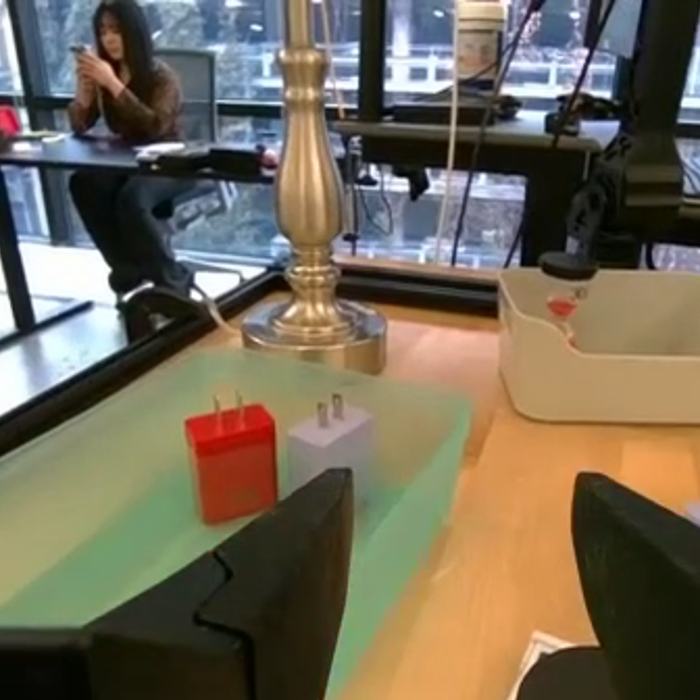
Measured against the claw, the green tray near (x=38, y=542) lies left.
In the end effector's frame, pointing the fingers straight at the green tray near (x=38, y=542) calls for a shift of 0.198 m left and 0.143 m down.
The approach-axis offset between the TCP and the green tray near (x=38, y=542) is 0.202 m.
